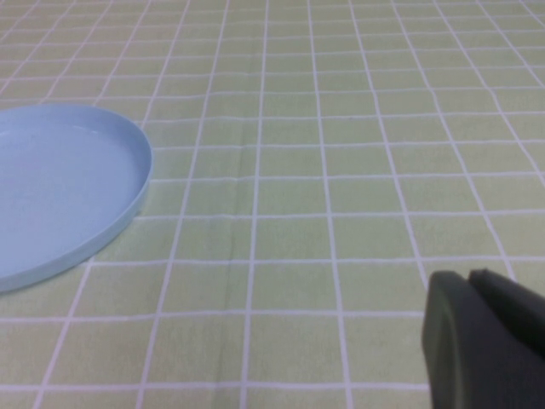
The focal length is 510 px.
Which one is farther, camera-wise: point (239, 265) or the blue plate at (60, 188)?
The blue plate at (60, 188)
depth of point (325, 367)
24.2 cm
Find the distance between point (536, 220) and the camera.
31.4 cm
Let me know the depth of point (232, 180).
34.2 cm
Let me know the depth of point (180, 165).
35.4 cm
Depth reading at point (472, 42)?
48.5 cm
